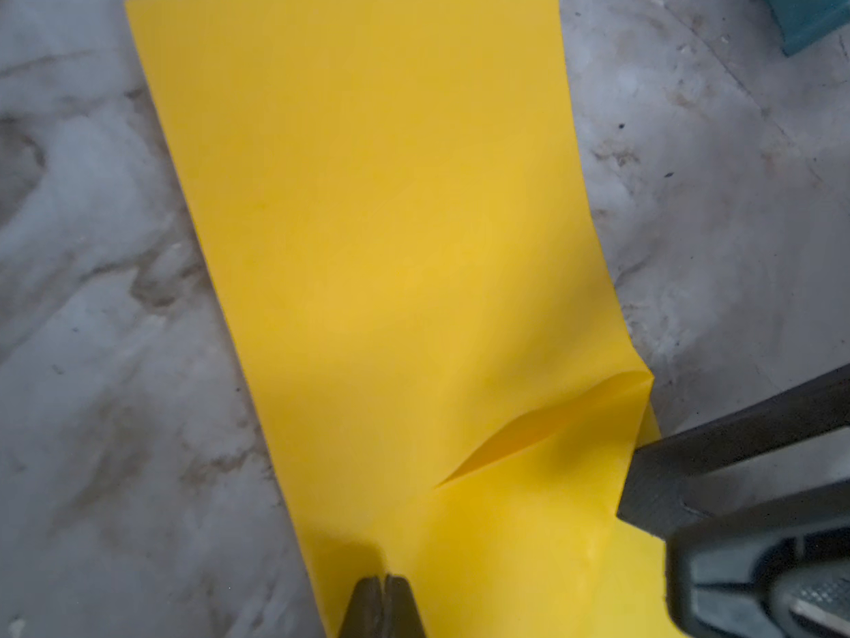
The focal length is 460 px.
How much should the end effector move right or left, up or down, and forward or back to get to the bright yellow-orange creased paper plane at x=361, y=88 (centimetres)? left 0.4 / up 9.0 / forward 5.5
